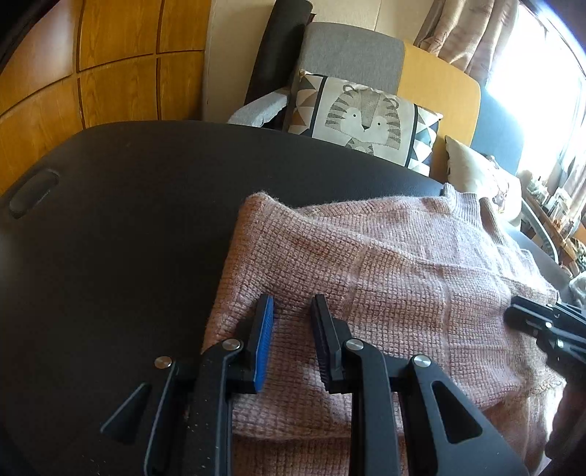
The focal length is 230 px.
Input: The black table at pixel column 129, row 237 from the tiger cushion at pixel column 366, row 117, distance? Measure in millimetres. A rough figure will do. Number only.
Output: 700
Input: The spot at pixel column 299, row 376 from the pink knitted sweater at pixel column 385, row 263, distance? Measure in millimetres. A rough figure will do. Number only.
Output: 95
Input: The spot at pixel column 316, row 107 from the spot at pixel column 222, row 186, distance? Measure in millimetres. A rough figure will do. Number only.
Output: 559
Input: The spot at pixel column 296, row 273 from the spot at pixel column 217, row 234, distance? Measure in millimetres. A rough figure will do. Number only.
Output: 76
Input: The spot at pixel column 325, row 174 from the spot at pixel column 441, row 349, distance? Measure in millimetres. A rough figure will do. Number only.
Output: 221
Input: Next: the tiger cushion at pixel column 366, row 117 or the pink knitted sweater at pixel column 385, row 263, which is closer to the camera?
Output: pink knitted sweater
